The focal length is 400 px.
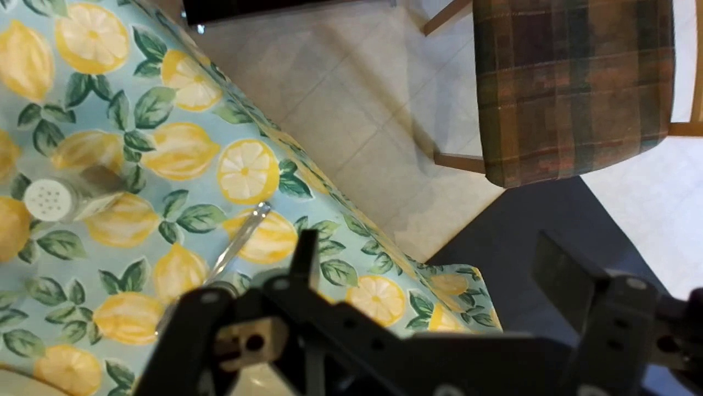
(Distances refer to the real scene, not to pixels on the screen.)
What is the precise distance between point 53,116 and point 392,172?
95.4 centimetres

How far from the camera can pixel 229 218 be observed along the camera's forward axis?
1.608ft

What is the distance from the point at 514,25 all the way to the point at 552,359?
0.844 metres

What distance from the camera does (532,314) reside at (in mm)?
1428

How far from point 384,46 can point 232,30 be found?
44.9 centimetres

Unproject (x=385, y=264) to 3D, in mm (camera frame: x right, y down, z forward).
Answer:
(42, 85, 521)

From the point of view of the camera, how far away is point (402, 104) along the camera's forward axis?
1255 mm

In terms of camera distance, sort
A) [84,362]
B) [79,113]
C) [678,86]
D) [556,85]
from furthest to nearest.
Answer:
[678,86], [556,85], [84,362], [79,113]

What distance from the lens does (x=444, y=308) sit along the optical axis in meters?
0.553

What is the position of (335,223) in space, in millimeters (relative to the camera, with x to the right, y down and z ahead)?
(-22, 31, 505)

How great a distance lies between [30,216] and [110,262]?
3.91 inches

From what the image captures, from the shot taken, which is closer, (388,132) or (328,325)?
(328,325)

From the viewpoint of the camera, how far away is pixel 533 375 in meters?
0.084

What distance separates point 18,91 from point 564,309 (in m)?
0.564

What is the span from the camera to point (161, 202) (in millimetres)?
478

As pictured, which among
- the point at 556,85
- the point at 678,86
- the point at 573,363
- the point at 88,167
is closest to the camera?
the point at 573,363

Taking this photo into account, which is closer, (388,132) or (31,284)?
(31,284)

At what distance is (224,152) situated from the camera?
47.7 centimetres

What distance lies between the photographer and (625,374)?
0.242ft

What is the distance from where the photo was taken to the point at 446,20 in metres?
1.072

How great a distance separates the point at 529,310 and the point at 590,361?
59.45 inches

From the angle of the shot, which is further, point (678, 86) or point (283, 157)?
point (678, 86)

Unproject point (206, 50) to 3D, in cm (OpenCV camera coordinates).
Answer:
(-42.1, -42.7, 116.4)
